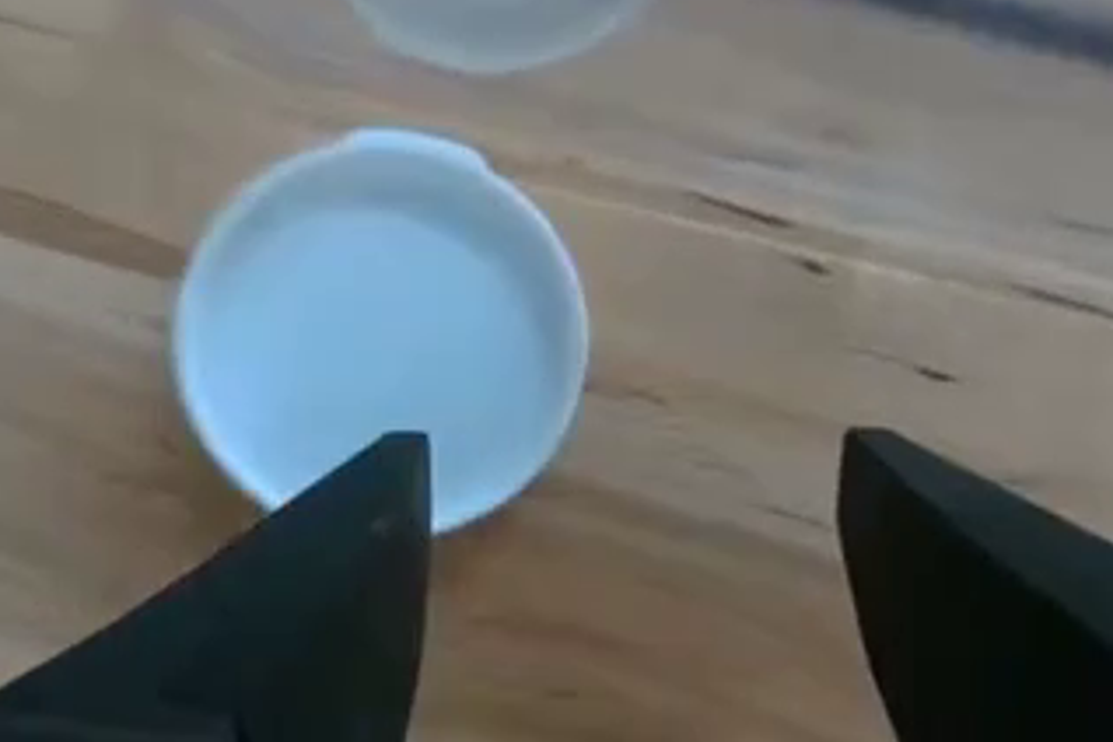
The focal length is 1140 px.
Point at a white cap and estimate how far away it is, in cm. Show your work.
Position in the image: (376, 316)
Edge pixels: (180, 295), (586, 354)
Span in pixels = sqrt((586 - 180)**2 + (354 - 295)**2) = 410 px
Real span ~ 4.4 cm
Depth = focal length * real span / span in pixels = 1140 * 4.4 / 410 = 12.2 cm
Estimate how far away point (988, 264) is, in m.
0.133
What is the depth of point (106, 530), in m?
0.126
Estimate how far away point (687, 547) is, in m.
0.129
